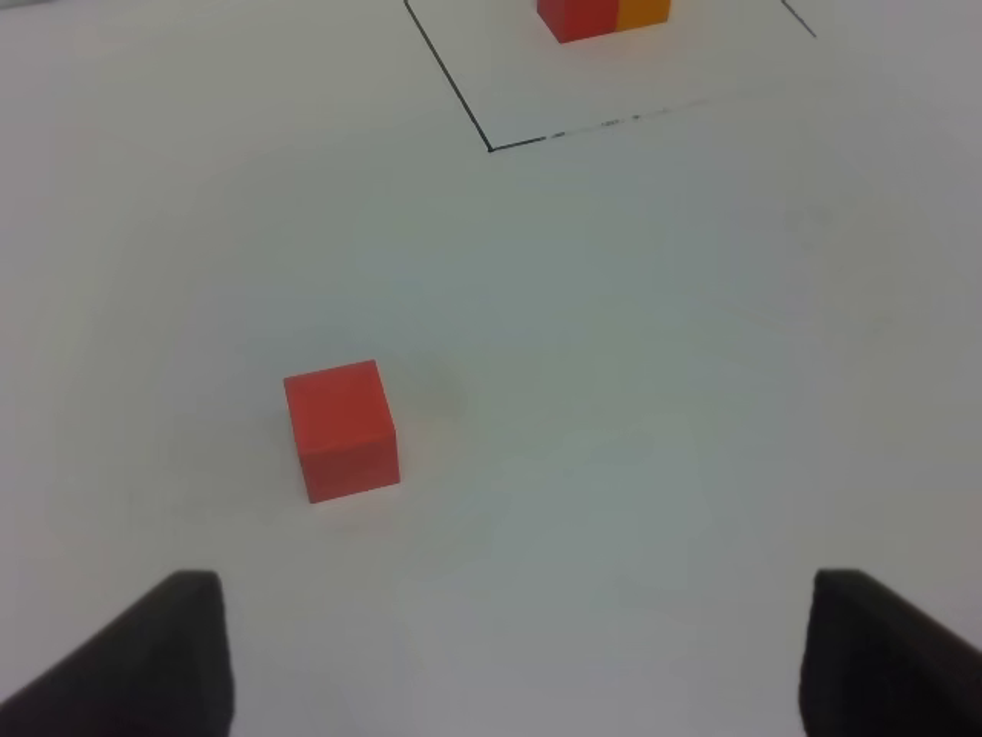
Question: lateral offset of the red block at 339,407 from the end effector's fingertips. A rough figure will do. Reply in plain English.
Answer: Something like 68mm to the left.

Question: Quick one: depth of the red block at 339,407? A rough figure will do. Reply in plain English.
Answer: The red block at 339,407 sits about 386mm away.

